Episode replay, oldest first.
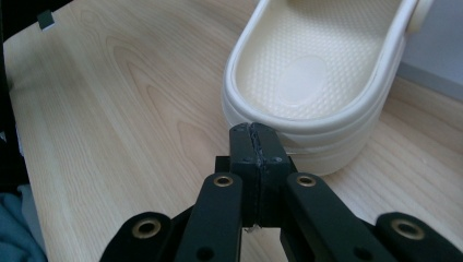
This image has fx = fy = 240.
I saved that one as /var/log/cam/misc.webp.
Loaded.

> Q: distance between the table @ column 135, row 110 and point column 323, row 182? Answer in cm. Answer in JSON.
{"value_cm": 18.4}
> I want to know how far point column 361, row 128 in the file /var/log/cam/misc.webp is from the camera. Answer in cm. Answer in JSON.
{"value_cm": 10.5}
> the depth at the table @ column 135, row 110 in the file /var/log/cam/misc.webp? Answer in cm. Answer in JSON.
{"value_cm": 21.3}
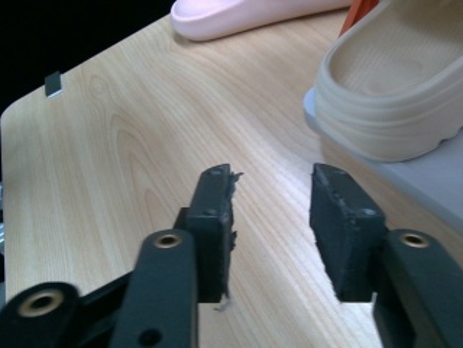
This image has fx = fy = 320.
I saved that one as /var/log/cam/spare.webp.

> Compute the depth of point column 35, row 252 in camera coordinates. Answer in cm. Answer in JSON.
{"value_cm": 25.5}
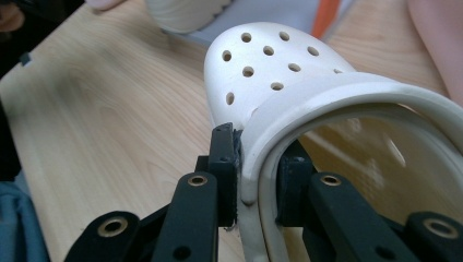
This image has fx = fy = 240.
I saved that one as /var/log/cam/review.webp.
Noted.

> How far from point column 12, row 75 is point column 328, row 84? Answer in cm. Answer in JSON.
{"value_cm": 60.0}
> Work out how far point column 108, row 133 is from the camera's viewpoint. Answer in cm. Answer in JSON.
{"value_cm": 27.9}
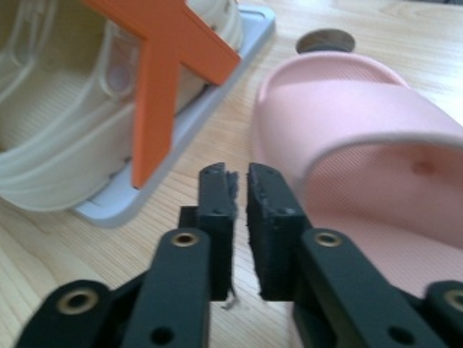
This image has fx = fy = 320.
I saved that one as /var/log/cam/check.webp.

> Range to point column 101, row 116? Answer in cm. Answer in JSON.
{"value_cm": 19.0}
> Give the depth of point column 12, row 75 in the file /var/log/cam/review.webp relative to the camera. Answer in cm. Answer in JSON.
{"value_cm": 45.7}
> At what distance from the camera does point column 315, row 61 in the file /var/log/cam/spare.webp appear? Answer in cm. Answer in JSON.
{"value_cm": 28.6}
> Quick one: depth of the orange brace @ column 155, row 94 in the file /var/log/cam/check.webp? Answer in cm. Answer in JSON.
{"value_cm": 18.6}
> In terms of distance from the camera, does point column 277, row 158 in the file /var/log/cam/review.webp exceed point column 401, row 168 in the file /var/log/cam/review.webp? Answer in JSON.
{"value": false}
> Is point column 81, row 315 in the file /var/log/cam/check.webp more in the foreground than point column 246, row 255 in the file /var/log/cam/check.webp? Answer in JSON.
{"value": true}
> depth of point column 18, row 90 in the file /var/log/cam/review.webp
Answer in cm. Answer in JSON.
{"value_cm": 41.9}
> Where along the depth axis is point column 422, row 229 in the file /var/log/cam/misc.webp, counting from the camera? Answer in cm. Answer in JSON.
{"value_cm": 5.4}
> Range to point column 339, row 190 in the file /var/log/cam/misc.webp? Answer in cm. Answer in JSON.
{"value_cm": 14.1}
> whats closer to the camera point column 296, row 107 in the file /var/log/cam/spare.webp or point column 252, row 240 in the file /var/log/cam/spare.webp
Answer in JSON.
{"value": "point column 252, row 240 in the file /var/log/cam/spare.webp"}
